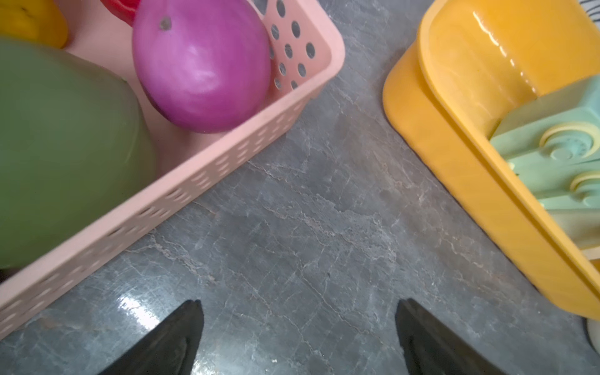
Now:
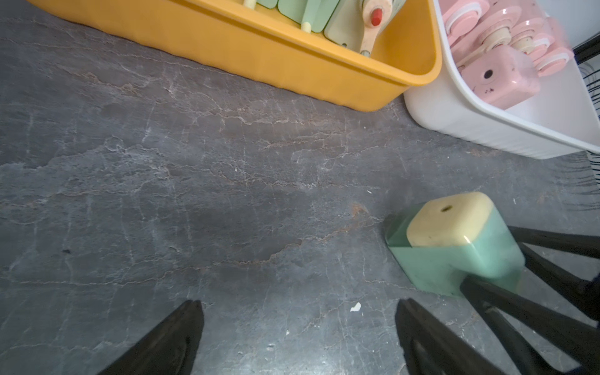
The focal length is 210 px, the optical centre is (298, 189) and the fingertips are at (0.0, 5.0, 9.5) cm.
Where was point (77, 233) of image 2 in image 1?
[337, 266]
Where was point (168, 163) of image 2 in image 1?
[398, 251]
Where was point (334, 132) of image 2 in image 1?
[512, 300]
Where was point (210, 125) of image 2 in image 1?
[431, 238]
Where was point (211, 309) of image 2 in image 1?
out of view
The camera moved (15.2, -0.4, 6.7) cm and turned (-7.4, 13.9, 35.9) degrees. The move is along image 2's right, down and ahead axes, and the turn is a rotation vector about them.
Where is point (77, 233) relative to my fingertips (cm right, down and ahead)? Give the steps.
Match in image 1: (337, 266)
Lens distortion: small
Without the rotation = (337, 266) rotated by (7.4, -13.9, -35.9) degrees = (316, 216)
Shift in x = 316 - 77 = 239 px
Pixels from centre = 316 - 298 = 18 px
Depth = (focal length · move right - pixels from centre · move ahead) / shift = (210 · 15.2 - 18 · 6.7) / 239 = (3192 - 120.6) / 239 = 3071.4 / 239 = 12.9 cm
Right of the camera ≈ -13.6 cm
Down from the camera ≈ 2.5 cm
From the fingertips = (right, down, depth) - fingertips = (-13.6, 2.5, 12.9) - (0.0, 5.0, 9.5) = (-13.6, -2.5, 3.4) cm
Is that point where the fingertips would close? no
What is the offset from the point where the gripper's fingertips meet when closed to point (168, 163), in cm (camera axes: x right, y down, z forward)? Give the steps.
Match in image 1: (398, 251)
Lens distortion: small
Without the rotation = (398, 251) rotated by (7.4, -13.9, -35.9) degrees = (350, 172)
Shift in x = 350 - 168 = 182 px
Pixels from centre = 350 - 298 = 52 px
Depth = (focal length · move right - pixels from centre · move ahead) / shift = (210 · 15.2 - 52 · 6.7) / 182 = (3192 - 348.4) / 182 = 2843.6 / 182 = 15.6 cm
Right of the camera = (x - centre x) · depth / focal length = (168 - 298) · 15.6 / 210 = -9.7 cm
Down from the camera = (y - centre y) · depth / focal length = (163 - 189) · 15.6 / 210 = -1.9 cm
From the fingertips = (right, down, depth) - fingertips = (-9.7, -1.9, 15.6) - (0.0, 5.0, 9.5) = (-9.7, -6.9, 6.1) cm
Is that point where the fingertips would close? no
